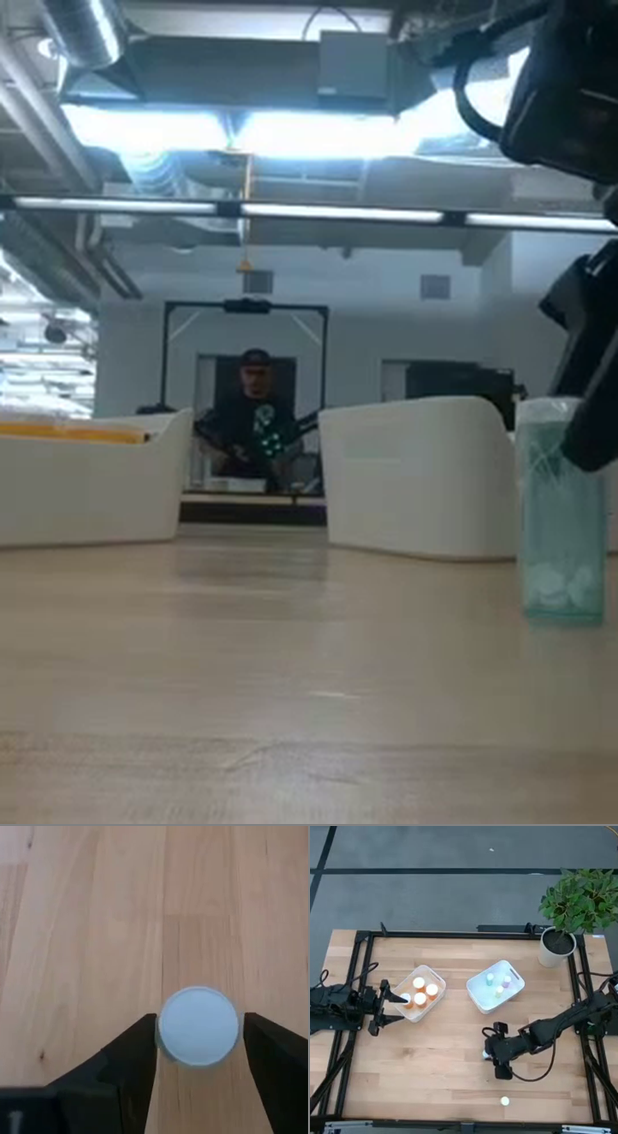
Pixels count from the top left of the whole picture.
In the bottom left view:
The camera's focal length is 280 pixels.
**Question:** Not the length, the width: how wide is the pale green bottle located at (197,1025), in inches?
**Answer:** 1.0 in

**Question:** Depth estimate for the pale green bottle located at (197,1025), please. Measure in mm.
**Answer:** 90 mm

